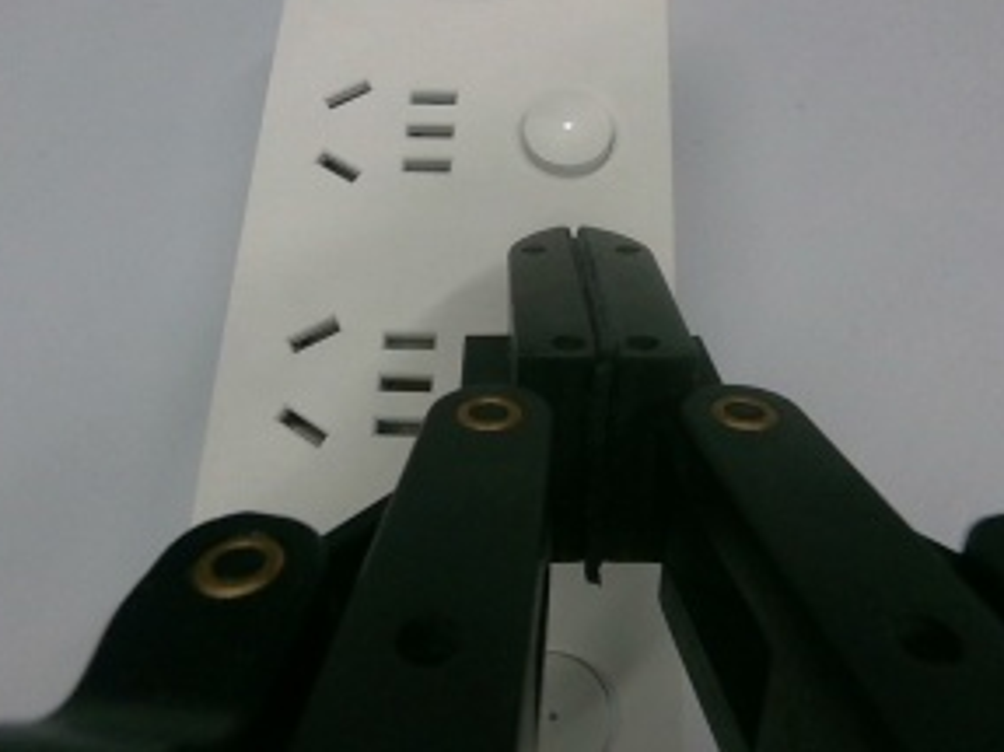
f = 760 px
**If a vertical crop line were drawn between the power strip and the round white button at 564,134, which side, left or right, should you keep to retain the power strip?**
left

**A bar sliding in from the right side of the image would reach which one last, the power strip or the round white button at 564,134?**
the power strip

